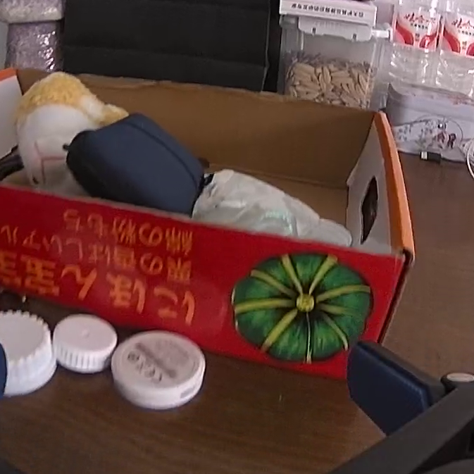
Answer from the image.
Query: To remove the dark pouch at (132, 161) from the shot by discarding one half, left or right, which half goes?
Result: left
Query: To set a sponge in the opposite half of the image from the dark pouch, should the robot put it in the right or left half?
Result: right
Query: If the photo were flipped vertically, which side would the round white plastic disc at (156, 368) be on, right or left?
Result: left
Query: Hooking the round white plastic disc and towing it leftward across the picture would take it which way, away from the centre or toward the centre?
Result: away from the centre
